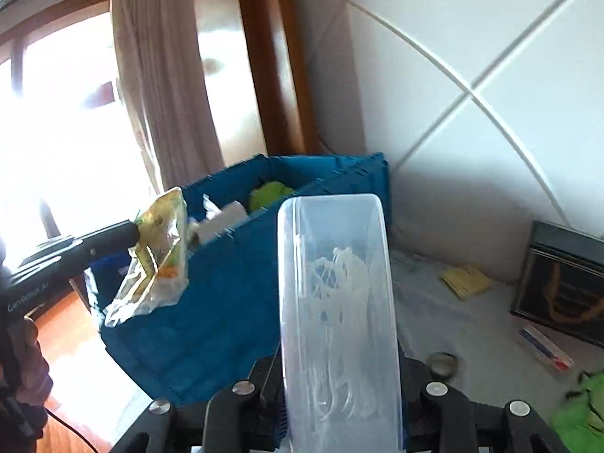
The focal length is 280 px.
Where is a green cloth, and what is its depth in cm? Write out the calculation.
Pixel: (267, 193)
Edges: (248, 203), (284, 185)
Size in pixels = sqrt((284 - 248)**2 + (203 - 185)**2) = 40 px
Real size ~ 10.8 cm
Distance = focal length * real size / size in pixels = 280 * 10.8 / 40 = 75.6 cm
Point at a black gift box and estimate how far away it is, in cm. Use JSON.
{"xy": [579, 305], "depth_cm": 39.1}
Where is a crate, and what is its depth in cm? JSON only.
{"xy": [190, 349], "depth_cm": 28.9}
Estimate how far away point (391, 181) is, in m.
0.73
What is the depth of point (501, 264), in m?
0.62
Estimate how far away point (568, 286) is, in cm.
39.8
